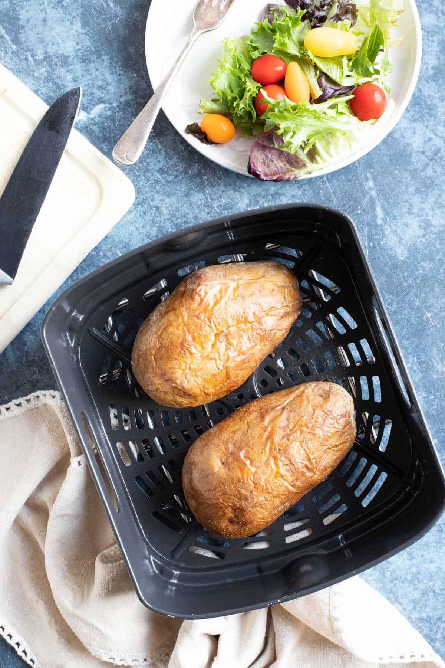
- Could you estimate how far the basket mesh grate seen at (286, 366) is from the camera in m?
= 0.582
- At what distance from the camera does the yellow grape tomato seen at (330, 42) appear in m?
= 0.533
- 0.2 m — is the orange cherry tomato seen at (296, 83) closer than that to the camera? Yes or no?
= No.
